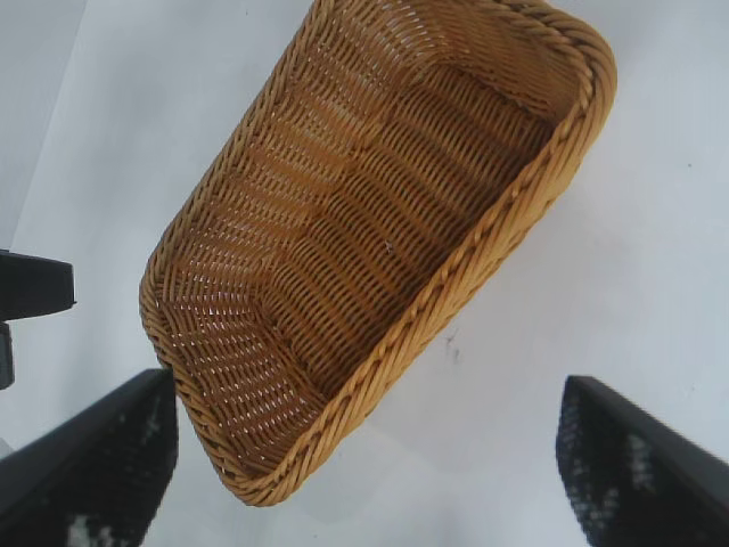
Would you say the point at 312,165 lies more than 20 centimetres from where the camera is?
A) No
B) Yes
B
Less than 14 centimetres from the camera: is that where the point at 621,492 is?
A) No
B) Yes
B
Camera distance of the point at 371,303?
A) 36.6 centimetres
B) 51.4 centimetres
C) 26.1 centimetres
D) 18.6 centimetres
A
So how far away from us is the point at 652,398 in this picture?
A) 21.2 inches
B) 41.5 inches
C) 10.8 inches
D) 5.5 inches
C
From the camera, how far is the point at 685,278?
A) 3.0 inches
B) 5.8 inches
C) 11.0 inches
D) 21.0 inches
C
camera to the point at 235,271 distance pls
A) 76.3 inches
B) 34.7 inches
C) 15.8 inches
C
